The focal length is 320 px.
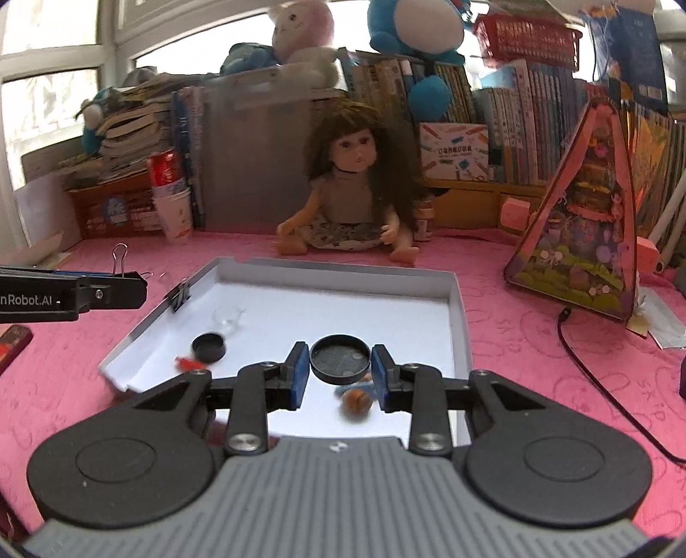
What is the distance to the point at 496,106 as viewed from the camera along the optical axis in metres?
0.44

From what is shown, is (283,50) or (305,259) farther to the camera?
(283,50)

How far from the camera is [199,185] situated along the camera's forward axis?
0.58 metres

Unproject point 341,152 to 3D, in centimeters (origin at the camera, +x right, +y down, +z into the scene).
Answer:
(0.4, -17.0, 42.8)

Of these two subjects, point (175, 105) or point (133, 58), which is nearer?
point (175, 105)

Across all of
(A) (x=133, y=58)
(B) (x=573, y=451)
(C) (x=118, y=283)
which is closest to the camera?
(B) (x=573, y=451)

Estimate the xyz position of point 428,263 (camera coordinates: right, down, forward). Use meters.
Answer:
(0.127, -0.013, 0.440)

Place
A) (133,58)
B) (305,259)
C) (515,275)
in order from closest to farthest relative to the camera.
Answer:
(515,275)
(305,259)
(133,58)

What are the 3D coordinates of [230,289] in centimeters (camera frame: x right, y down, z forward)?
(-13.8, 2.1, 39.1)

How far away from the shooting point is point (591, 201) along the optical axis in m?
0.27

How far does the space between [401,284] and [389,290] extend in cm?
1.5

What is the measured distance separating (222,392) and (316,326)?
0.784 feet

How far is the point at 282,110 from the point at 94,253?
51.3 centimetres

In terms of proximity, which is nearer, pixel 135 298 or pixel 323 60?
pixel 135 298

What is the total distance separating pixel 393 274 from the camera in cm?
35.8

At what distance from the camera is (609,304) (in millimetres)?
280

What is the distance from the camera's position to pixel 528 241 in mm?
334

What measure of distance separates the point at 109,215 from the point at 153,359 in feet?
1.89

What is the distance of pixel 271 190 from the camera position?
22.25 inches

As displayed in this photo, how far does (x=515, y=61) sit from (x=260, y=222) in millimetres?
565

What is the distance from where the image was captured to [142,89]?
18.87 inches

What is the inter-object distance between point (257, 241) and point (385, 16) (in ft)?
1.54

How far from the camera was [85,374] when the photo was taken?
250mm
